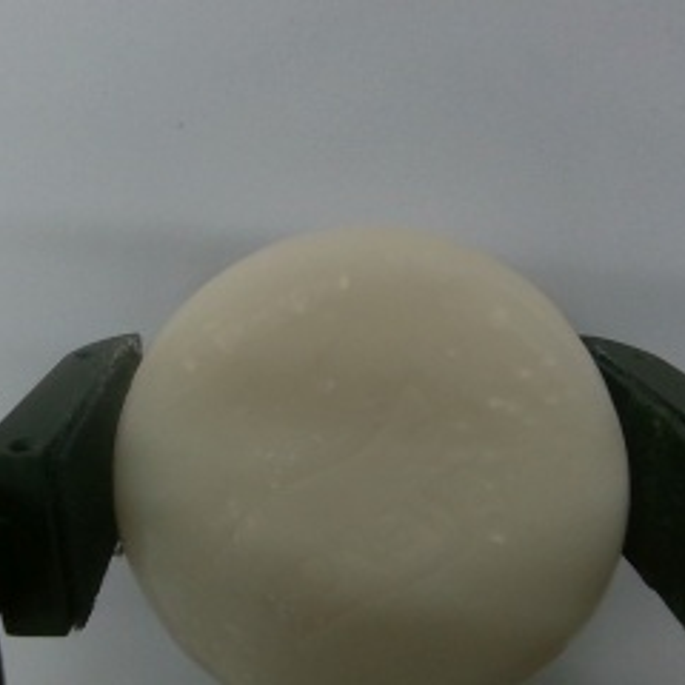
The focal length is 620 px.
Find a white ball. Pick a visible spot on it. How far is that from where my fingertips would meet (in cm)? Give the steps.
Where the fingertips would meet: at (353, 378), depth ≈ 11.2 cm
White ball: at (375, 466), depth ≈ 7.2 cm
Forward = object depth - fingertip depth = 7.2 - 11.2 = -4.0 cm
Right of the fingertips ≈ -0.1 cm
Down from the fingertips ≈ 0.8 cm
Distance = √(forward² + right² + down²) = √((-4.0)² + (-0.1)² + 0.8²) = 4.1 cm
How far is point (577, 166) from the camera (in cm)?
9.7
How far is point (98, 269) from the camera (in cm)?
10.8
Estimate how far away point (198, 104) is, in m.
0.102
